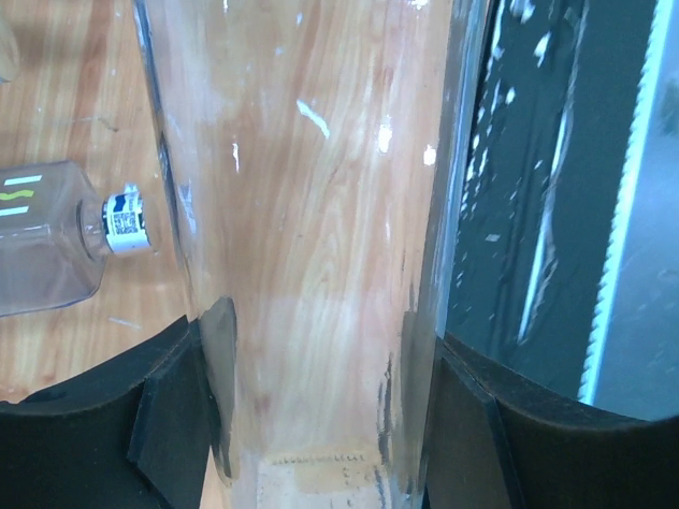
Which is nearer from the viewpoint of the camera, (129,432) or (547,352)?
(129,432)

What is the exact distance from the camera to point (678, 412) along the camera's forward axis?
36.8 cm

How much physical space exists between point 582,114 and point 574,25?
0.216 feet

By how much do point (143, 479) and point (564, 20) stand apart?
39.8 centimetres

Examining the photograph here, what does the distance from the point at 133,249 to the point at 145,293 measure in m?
0.086

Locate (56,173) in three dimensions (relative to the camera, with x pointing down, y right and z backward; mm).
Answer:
(-42, -148, -234)

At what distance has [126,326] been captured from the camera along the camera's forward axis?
0.319 metres

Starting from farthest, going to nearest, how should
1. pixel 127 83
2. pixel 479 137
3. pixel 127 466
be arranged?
1. pixel 479 137
2. pixel 127 83
3. pixel 127 466

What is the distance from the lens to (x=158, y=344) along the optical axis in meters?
0.103

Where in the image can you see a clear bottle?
(308, 212)

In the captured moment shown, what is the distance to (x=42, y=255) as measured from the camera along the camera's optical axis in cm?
21.9

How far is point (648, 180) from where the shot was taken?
0.357m

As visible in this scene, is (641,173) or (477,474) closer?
(477,474)

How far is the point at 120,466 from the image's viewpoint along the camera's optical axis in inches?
2.43

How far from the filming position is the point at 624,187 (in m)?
0.355

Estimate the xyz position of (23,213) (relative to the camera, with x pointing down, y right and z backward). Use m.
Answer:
(-0.020, -0.152, -0.215)

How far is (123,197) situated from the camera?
0.240 metres

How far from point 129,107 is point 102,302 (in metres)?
0.137
